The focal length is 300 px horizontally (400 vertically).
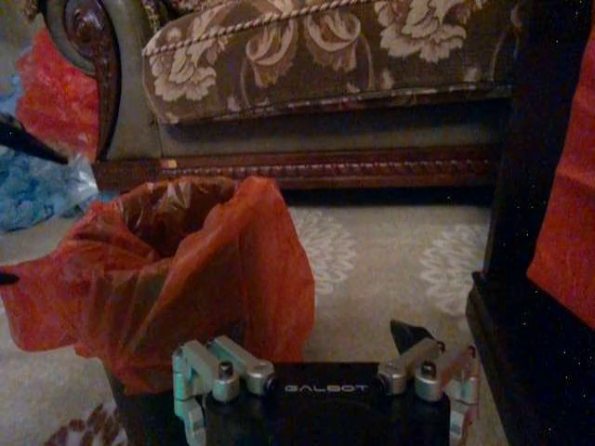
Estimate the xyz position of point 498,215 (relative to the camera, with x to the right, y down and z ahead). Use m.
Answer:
(0.329, -0.016, 0.498)

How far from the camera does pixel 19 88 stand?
121.7 cm

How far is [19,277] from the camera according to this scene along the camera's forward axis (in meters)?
0.297

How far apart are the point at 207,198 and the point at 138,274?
0.193 m

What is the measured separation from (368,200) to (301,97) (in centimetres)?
38.9

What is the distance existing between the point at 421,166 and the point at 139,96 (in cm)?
85.6

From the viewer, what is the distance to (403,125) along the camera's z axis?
0.835m

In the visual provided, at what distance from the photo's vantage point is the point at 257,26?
2.467 ft

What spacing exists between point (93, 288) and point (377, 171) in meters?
0.747

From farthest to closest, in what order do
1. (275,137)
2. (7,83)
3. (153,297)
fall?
(7,83)
(275,137)
(153,297)

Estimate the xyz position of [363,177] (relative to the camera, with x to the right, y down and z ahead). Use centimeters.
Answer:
(18.5, -11.3, 88.4)

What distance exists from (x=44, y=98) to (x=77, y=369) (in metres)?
0.887

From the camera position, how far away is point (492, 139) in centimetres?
81.1

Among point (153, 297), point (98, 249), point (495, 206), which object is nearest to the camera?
point (153, 297)

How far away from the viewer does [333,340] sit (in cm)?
58.1

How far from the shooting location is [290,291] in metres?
0.391

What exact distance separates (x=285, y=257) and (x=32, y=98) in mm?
1236

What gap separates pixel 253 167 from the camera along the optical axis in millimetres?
942

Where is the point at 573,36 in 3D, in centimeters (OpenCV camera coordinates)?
(34.8, -18.3, 38.4)

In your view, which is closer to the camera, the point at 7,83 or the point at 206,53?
the point at 206,53

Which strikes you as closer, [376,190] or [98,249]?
[98,249]

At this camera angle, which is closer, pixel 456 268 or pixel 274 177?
pixel 456 268

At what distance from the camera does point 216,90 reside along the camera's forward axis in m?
0.799
